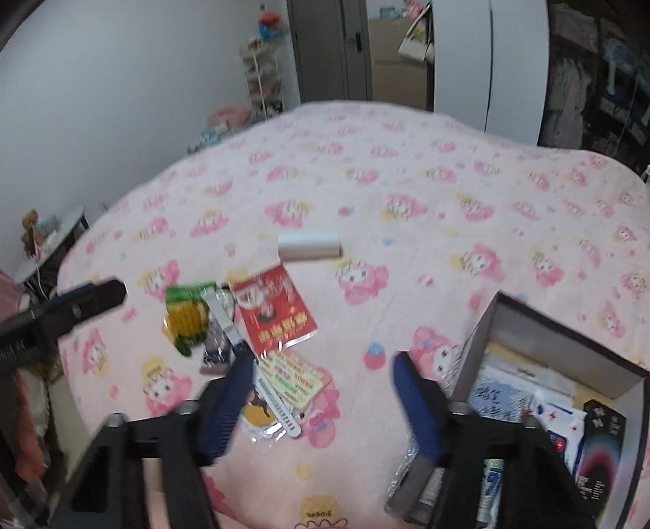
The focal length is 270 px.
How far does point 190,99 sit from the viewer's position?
1.643 m

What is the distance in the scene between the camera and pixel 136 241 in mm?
503

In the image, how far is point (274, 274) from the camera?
0.407 metres

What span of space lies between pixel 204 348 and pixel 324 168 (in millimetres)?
511

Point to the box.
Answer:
(555,331)

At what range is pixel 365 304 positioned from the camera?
0.353m

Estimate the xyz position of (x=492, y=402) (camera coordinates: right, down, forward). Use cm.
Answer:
(18.0, 14.3, 21.3)

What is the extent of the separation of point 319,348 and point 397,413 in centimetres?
12.3

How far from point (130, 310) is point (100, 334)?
0.083 m

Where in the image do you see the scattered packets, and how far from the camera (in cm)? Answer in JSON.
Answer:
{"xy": [274, 318], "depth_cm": 35.1}

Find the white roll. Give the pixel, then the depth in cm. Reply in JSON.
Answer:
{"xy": [309, 248], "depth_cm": 41.9}

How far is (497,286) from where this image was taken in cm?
35.0

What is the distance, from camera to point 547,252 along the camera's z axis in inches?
15.38

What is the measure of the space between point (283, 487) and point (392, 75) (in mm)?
2177

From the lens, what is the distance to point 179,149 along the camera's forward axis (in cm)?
176.5

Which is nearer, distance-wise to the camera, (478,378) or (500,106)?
(478,378)

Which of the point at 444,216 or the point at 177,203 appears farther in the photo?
the point at 177,203

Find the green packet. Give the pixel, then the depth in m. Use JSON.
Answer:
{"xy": [188, 312], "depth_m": 0.335}

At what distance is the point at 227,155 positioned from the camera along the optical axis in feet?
2.606

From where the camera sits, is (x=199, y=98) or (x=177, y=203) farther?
(x=199, y=98)

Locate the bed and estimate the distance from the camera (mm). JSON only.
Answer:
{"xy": [412, 197], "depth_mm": 527}

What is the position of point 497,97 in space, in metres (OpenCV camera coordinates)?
(1.102, -1.100, 1.185)
